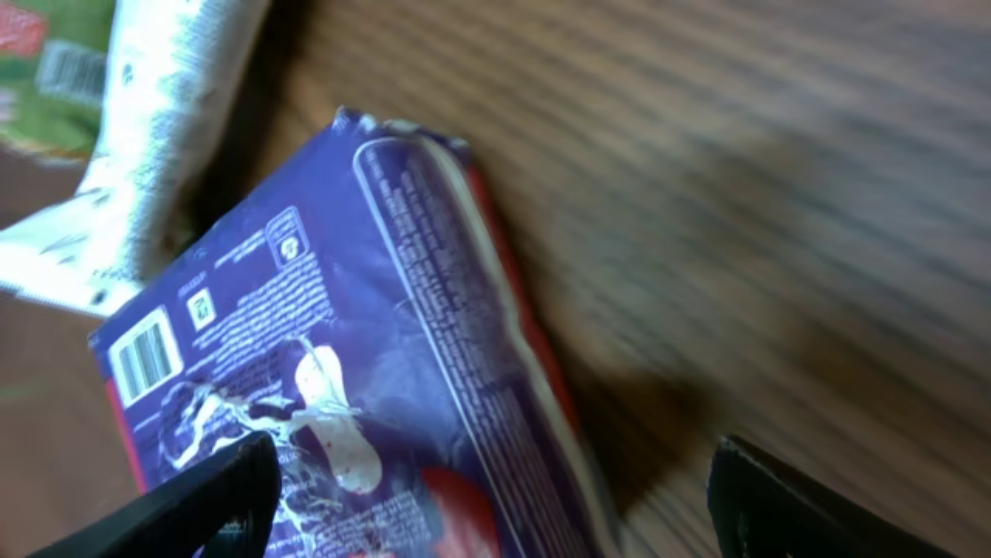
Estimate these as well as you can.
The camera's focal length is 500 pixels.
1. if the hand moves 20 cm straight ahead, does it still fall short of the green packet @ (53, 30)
no
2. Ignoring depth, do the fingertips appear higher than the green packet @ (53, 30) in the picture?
no
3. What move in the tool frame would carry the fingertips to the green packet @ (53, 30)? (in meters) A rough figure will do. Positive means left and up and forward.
+0.15, +0.08, +0.12
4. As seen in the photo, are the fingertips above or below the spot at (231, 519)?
above
